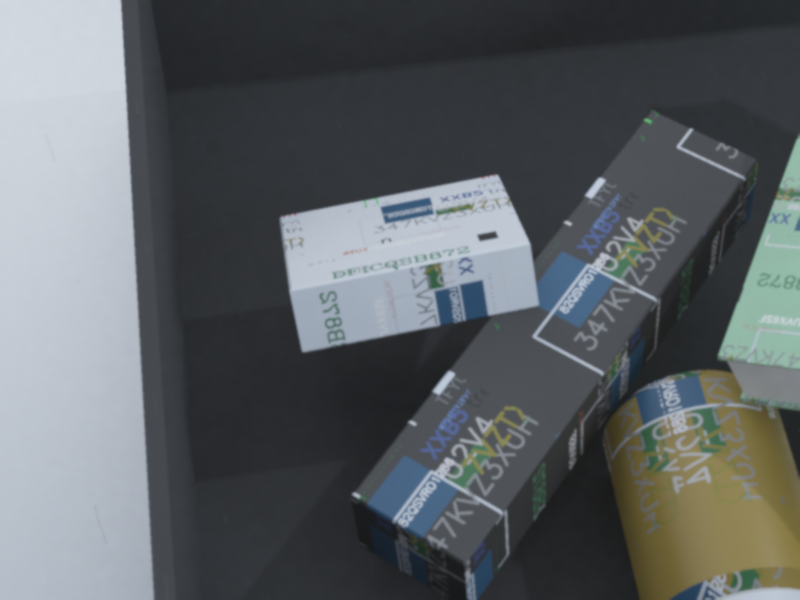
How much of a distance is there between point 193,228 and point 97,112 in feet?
0.272

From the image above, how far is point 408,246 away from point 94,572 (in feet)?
0.536

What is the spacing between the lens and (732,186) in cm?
65.4

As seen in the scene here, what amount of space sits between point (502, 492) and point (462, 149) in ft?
0.703

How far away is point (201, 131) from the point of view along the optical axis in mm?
771

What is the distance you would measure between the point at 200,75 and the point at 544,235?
17.0cm

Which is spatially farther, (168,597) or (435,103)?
(435,103)

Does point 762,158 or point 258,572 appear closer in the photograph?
point 258,572

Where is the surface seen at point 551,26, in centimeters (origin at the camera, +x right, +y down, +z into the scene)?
(6.6, -12.0, 78.7)

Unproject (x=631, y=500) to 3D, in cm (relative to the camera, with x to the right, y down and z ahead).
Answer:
(7.8, 6.8, 60.9)

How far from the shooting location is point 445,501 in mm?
590

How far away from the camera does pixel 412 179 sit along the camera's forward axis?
0.753 meters

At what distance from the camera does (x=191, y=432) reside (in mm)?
679

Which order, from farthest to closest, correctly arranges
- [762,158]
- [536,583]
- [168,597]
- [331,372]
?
[762,158] > [331,372] > [536,583] > [168,597]

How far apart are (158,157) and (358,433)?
12.8cm

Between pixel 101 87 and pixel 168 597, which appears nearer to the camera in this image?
pixel 168 597

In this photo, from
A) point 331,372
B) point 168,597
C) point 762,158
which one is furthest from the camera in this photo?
point 762,158

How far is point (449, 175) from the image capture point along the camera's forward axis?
75.4cm

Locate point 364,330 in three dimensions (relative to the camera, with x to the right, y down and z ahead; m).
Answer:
(-0.012, 0.011, 0.626)

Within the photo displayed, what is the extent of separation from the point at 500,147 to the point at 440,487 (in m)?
0.214

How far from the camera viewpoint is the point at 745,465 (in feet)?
1.949

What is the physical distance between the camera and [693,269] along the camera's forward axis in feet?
2.141

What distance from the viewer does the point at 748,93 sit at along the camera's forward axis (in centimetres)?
78.0
